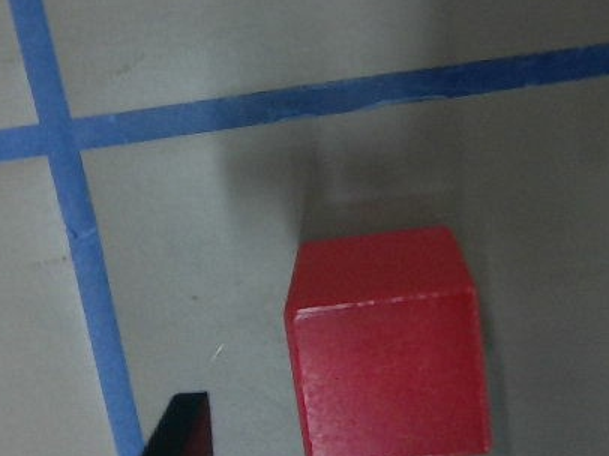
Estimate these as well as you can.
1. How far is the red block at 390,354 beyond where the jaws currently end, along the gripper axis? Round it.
around 2 centimetres
